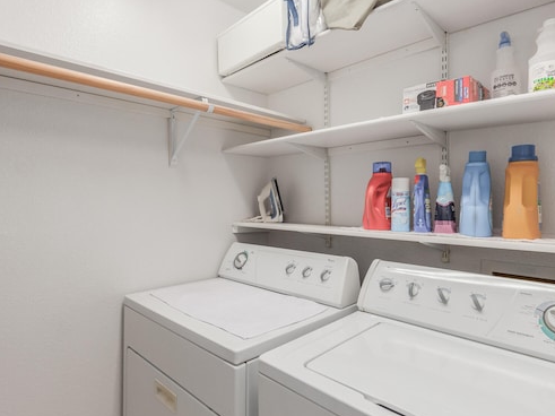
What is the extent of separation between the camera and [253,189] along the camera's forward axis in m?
2.18

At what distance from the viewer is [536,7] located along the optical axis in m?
1.26

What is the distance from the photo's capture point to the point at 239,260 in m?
1.88

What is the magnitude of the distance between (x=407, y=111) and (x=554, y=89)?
47 cm

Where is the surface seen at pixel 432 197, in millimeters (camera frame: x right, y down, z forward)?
(691, -50, 1524)

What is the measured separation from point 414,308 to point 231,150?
129 centimetres

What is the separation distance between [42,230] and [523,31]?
2.08 m

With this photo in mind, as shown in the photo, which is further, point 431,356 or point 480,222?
point 480,222

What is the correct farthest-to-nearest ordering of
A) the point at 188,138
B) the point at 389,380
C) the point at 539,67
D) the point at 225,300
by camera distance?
1. the point at 188,138
2. the point at 225,300
3. the point at 539,67
4. the point at 389,380

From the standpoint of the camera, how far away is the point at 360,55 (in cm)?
167

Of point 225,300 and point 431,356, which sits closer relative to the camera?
point 431,356

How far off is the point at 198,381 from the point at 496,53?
1620 mm

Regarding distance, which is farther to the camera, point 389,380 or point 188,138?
point 188,138

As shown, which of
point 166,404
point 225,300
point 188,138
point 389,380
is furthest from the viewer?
point 188,138

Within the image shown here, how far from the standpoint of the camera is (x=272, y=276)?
1.68 meters

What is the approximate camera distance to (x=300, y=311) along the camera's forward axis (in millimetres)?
1355

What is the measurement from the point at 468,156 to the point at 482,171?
0.45 feet

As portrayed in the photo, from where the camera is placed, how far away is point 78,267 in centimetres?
143

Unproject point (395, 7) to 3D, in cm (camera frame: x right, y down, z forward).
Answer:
(44, -76, 126)

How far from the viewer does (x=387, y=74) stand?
1.64m

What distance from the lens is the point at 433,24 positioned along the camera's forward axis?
4.47 feet

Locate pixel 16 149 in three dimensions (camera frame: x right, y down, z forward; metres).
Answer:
(-1.09, -0.24, 1.26)

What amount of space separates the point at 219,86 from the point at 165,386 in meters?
1.65
